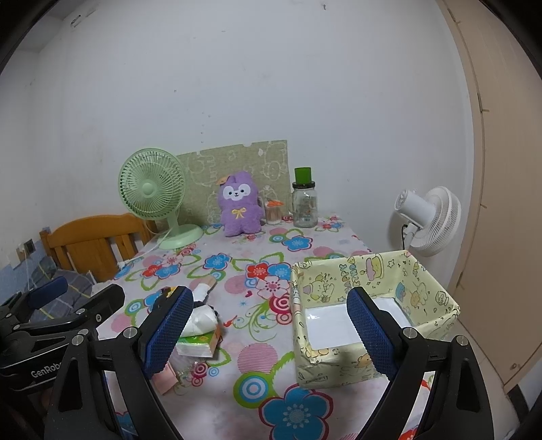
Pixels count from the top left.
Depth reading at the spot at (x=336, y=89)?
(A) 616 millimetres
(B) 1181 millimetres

(A)

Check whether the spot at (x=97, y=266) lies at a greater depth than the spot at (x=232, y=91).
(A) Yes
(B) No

(A)

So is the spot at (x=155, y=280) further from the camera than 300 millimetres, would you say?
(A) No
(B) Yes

(B)

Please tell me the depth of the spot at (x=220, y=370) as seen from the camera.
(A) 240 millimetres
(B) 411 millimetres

(A)

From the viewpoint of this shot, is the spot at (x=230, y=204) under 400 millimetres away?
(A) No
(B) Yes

(A)

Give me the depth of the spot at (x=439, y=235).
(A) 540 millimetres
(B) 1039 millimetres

(A)

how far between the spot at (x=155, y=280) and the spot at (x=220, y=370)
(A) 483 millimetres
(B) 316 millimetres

(B)

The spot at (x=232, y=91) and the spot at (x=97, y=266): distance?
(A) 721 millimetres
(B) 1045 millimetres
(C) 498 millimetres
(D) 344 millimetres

(B)

